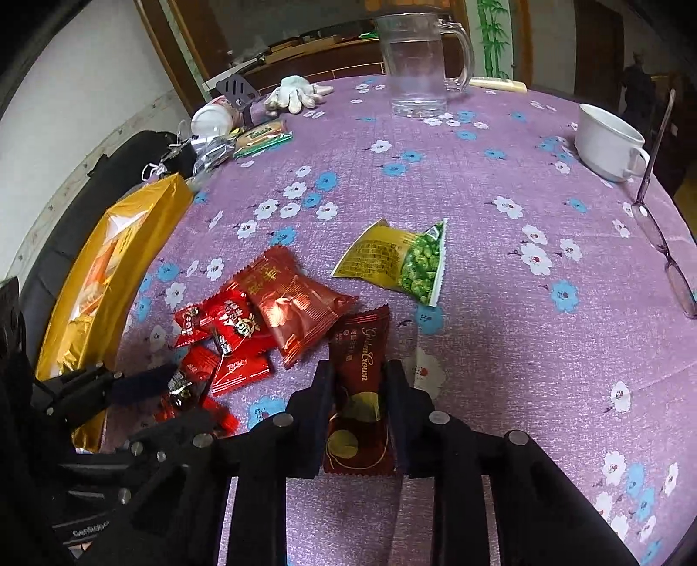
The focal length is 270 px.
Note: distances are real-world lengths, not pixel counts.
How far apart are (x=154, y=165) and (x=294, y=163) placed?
1.267 m

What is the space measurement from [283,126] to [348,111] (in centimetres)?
9.8

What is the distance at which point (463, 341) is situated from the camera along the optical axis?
12.9cm

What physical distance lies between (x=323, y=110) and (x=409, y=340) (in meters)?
0.394

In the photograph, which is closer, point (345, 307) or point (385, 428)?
point (385, 428)

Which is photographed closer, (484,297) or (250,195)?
(484,297)

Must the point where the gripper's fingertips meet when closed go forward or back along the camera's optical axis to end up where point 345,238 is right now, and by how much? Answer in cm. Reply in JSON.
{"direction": "forward", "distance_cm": 5.4}

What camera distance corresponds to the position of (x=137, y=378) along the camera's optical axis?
0.398ft

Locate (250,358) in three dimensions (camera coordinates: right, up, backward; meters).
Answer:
(-0.059, -0.033, -0.139)

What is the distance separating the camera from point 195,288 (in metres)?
0.188

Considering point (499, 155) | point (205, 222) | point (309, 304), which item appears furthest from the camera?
point (205, 222)

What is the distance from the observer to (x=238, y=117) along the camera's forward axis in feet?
1.346

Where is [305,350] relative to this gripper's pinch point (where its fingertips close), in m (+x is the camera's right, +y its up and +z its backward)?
(-0.026, 0.011, -0.001)

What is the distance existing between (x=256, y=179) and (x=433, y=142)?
19.4 centimetres

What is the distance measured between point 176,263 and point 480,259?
247 millimetres

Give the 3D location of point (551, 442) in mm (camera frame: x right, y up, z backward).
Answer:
(93, -68, -89)

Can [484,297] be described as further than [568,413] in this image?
Yes

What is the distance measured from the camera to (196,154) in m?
0.329

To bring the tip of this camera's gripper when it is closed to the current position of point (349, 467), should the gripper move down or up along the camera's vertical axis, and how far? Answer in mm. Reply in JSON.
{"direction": "down", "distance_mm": 35}

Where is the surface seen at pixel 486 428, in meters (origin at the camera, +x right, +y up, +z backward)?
(0.060, -0.059, -0.103)

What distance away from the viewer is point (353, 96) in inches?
14.24

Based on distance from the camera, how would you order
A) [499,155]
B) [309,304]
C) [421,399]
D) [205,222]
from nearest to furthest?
1. [421,399]
2. [309,304]
3. [499,155]
4. [205,222]

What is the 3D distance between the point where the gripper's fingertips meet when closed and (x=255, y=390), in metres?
0.059

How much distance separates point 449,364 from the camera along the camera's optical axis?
124mm

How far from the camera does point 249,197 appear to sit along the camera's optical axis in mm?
239

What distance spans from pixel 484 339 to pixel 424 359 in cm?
3.3

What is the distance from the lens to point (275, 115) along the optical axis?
38.4 cm
